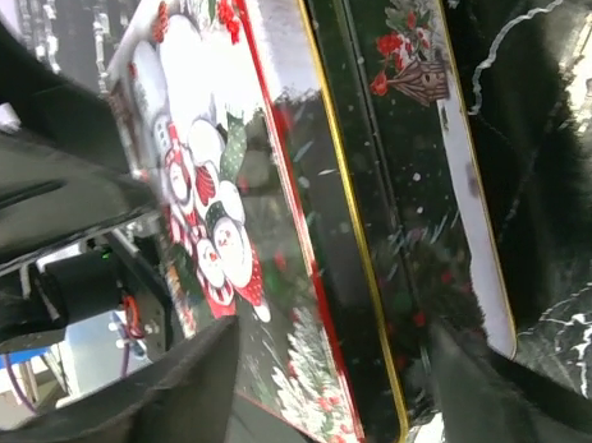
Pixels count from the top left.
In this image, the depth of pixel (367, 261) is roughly 0.136 metres.
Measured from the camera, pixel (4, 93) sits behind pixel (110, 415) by 0.201 metres.
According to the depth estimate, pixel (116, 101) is 0.261 metres from the camera.
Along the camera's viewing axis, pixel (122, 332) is 0.580 metres out.
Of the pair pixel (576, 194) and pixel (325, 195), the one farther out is pixel (576, 194).
